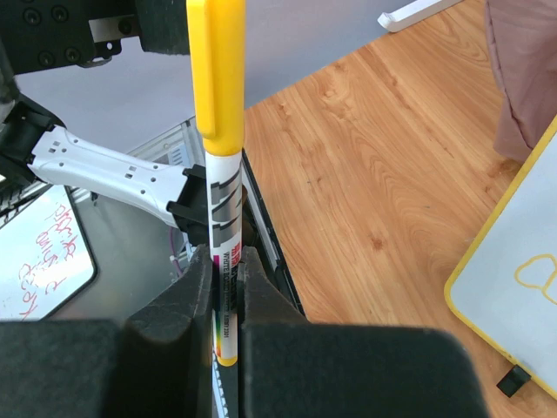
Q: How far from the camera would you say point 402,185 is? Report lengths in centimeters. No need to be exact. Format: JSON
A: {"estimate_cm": 50}
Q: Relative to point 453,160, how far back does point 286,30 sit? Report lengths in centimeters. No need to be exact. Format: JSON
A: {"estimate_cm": 14}
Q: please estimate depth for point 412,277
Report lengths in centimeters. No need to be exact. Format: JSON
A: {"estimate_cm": 44}
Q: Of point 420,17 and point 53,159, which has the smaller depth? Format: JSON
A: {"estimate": "point 53,159"}
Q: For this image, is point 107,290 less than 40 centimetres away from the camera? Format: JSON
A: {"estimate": false}
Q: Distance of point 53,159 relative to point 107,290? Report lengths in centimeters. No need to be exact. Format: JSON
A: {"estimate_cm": 25}
